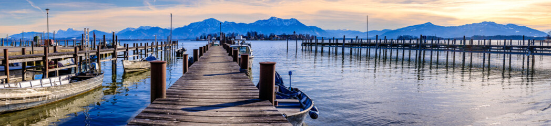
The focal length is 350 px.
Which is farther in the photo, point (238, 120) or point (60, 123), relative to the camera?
point (60, 123)

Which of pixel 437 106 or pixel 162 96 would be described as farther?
pixel 437 106

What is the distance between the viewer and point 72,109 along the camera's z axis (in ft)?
49.5

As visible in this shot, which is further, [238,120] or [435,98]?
[435,98]

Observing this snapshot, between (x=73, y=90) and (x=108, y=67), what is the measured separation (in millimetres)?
20234

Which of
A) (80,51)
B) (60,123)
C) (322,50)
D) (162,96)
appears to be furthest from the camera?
(322,50)

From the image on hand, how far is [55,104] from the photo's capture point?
51.9 ft

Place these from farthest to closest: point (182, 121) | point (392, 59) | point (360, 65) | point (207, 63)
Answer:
point (392, 59)
point (360, 65)
point (207, 63)
point (182, 121)

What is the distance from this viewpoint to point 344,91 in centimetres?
2031

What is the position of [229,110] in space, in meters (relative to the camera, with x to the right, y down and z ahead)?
(-0.96, 1.00, 7.26)

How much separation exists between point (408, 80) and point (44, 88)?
2243cm

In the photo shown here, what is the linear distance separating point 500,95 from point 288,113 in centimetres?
1428

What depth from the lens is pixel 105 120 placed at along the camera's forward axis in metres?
13.3

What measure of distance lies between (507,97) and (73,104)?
2141cm

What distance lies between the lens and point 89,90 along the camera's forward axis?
19031 mm

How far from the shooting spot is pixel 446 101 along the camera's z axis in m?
17.0

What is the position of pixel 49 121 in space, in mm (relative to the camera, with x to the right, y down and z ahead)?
(-8553, 2195, 13117)

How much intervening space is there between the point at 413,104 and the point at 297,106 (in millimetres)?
7170

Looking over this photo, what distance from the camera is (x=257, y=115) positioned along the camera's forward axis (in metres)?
6.87

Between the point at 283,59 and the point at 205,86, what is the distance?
4275cm

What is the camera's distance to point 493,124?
42.2 ft

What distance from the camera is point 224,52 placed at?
99.9ft

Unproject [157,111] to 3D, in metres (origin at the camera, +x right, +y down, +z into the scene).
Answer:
(-2.39, 0.98, 7.04)
